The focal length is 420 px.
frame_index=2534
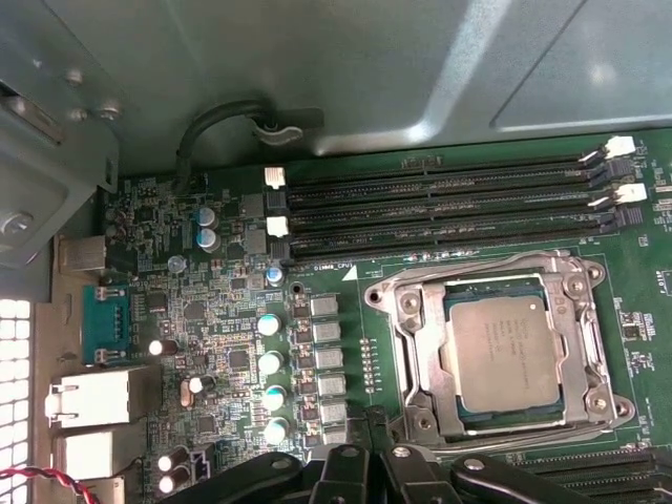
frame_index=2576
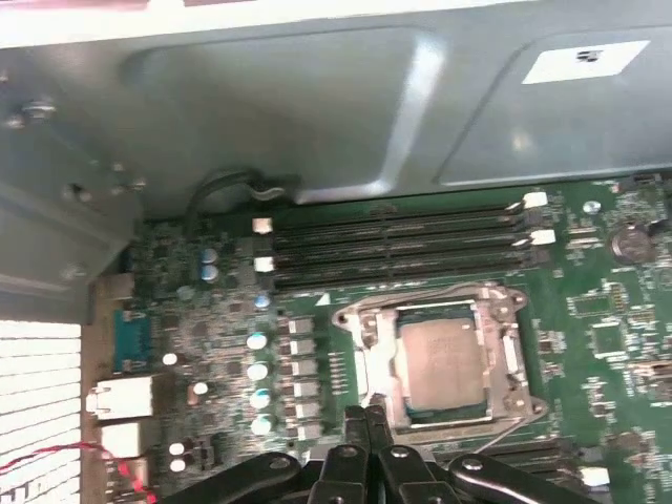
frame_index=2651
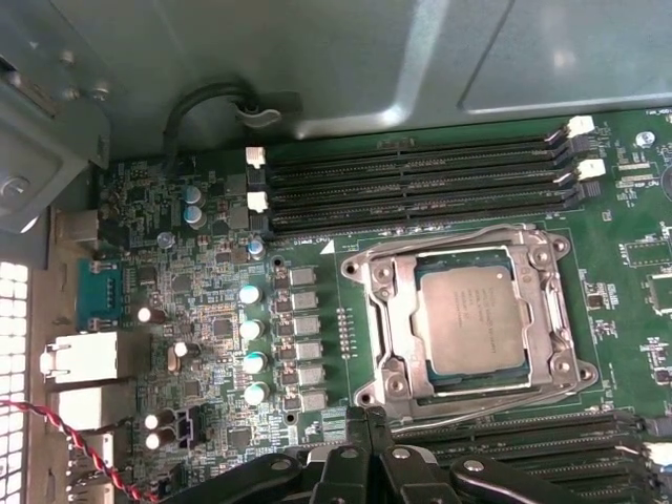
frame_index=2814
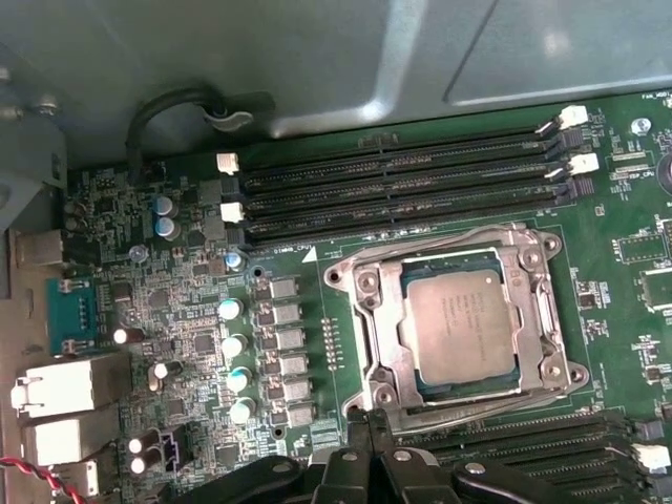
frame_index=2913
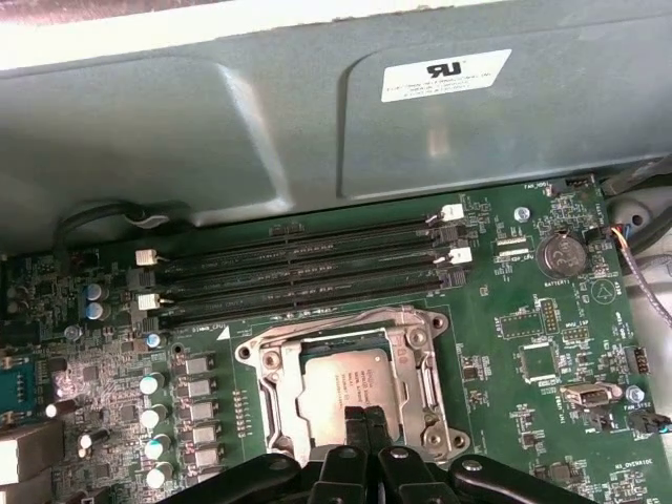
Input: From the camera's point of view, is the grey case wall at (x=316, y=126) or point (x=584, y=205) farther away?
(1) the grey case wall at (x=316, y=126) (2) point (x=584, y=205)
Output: 2
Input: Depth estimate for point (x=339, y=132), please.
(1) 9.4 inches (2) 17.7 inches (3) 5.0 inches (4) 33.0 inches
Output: 3
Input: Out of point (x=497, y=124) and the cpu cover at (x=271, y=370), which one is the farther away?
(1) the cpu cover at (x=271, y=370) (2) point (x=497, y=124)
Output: 1
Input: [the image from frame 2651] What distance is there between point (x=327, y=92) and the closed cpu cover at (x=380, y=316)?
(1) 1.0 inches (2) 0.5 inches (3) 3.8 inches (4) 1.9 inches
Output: 3
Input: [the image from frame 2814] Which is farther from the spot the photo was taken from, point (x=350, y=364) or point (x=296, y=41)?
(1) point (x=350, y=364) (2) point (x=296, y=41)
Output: 1
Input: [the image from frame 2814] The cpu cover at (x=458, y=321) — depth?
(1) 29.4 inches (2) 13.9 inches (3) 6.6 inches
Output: 3
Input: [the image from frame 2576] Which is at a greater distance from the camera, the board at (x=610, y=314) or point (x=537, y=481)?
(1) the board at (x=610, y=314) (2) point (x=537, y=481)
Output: 1
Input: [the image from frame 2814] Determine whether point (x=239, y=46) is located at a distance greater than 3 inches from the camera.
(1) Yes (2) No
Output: 1
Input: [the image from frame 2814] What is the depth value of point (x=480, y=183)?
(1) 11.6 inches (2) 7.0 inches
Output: 2
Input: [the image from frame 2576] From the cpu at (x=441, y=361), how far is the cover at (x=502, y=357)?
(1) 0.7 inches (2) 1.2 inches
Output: 2
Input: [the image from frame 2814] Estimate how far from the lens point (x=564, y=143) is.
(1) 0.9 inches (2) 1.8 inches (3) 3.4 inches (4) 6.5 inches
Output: 4
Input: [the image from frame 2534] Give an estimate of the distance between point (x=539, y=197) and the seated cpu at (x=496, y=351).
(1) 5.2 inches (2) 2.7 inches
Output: 2
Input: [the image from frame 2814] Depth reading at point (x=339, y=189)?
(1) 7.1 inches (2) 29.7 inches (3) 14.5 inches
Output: 1
